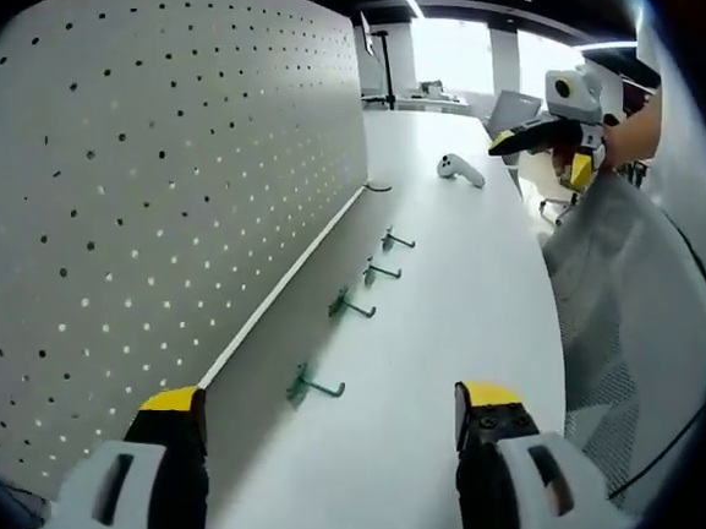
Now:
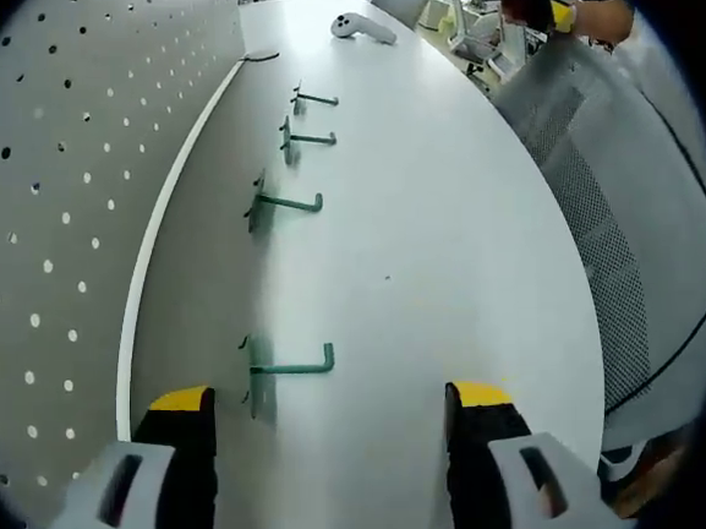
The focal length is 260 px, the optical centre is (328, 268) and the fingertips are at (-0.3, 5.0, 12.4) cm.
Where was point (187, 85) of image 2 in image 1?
[306, 198]
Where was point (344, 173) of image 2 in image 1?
[403, 297]
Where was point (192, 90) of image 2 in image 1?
[310, 205]
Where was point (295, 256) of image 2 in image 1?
[348, 337]
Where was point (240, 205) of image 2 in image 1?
[328, 300]
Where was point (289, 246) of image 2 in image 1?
[346, 331]
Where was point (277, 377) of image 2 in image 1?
[310, 388]
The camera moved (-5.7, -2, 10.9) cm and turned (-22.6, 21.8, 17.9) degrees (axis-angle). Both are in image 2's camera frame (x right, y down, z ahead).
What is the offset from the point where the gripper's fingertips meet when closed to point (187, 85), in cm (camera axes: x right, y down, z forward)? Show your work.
Same point in image 1: (306, 198)
Lens distortion: too large to triangulate
Estimated depth ≈ 17.1 cm
Right of the camera ≈ -13.3 cm
Down from the camera ≈ -17.3 cm
From the fingertips = (right, down, depth) − fingertips = (-13.3, -17.3, 17.1) − (-0.3, 5.0, 12.4) = (-13.0, -22.3, 4.7) cm
Between the fingers? no
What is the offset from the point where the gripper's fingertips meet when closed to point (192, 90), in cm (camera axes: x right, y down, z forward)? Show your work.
Same point in image 1: (310, 205)
Lens distortion: too large to triangulate
Estimated depth ≈ 18.2 cm
Right of the camera ≈ -13.3 cm
Down from the camera ≈ -17.4 cm
From the fingertips = (right, down, depth) − fingertips = (-13.3, -17.4, 18.2) − (-0.3, 5.0, 12.4) = (-13.0, -22.4, 5.8) cm
Between the fingers? no
